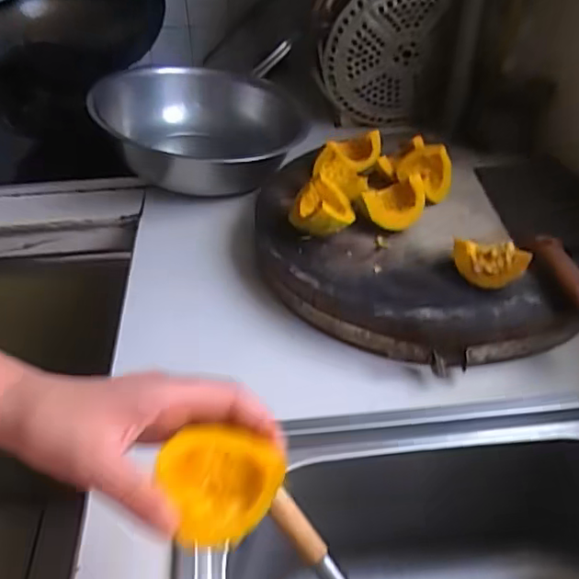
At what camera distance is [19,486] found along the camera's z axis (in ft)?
3.948

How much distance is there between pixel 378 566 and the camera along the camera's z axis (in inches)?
21.36

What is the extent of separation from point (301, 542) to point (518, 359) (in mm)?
260

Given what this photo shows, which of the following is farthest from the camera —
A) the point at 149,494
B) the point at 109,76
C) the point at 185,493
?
the point at 109,76

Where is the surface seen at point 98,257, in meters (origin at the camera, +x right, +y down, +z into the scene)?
(-0.273, -0.045, 0.810)

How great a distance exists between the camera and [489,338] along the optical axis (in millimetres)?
504

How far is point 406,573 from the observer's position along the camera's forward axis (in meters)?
0.544

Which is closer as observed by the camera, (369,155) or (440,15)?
(369,155)

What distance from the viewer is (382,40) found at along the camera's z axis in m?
0.816

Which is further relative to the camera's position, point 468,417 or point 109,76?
point 109,76

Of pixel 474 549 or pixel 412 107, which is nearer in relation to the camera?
pixel 474 549

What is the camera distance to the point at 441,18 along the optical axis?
2.636 feet

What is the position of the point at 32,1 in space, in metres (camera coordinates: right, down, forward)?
(-0.439, -0.492, 0.965)

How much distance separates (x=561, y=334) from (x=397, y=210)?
0.670 feet

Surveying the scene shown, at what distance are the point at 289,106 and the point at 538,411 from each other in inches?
22.57

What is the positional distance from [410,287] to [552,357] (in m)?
0.149

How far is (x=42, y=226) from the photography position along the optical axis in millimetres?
721

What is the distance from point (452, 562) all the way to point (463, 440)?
6.08 inches

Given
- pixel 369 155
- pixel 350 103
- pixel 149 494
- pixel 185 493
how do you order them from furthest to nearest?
pixel 350 103
pixel 369 155
pixel 185 493
pixel 149 494

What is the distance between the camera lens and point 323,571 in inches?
16.87

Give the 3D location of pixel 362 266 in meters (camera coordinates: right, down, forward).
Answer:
(0.073, -0.023, 0.564)

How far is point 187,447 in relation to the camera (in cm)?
29.1

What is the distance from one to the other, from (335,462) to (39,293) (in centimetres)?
53.2
